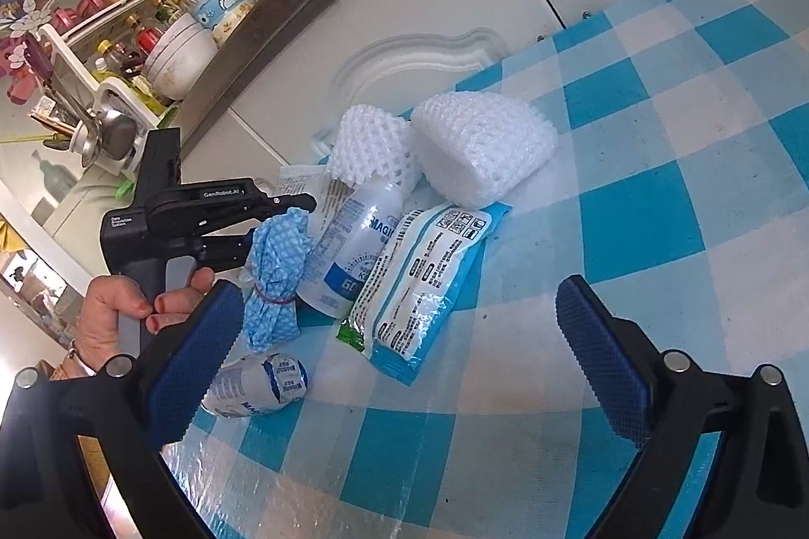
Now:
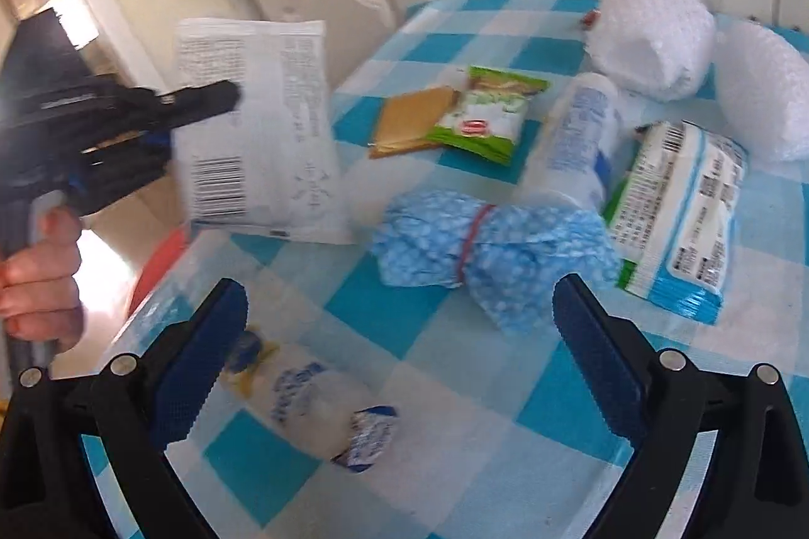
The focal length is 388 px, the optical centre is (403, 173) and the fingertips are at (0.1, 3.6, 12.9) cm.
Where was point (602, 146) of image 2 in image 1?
[339, 258]
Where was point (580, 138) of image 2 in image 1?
[323, 254]
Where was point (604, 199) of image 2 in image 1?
[346, 302]
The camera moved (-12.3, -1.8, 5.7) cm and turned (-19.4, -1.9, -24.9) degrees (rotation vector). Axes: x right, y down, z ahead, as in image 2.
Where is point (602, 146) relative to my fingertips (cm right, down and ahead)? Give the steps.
Same point in image 1: (339, 258)
Lens distortion: too large to triangulate
Estimated depth ≈ 16.0 cm
Right of the camera ≈ 9.1 cm
Down from the camera ≈ -1.3 cm
From the fingertips = (right, down, depth) − fingertips = (9.1, -1.3, 16.0) − (0.1, 3.6, 12.9) = (9.0, -4.9, 3.1) cm
Between the fingers? no
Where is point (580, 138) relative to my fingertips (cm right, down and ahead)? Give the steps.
Same point in image 1: (323, 254)
Lens distortion: too large to triangulate
Estimated depth ≈ 16.1 cm
Right of the camera ≈ 8.0 cm
Down from the camera ≈ -1.6 cm
From the fingertips = (right, down, depth) − fingertips = (8.0, -1.6, 16.1) − (0.1, 3.6, 12.9) = (7.9, -5.2, 3.2) cm
Between the fingers? no
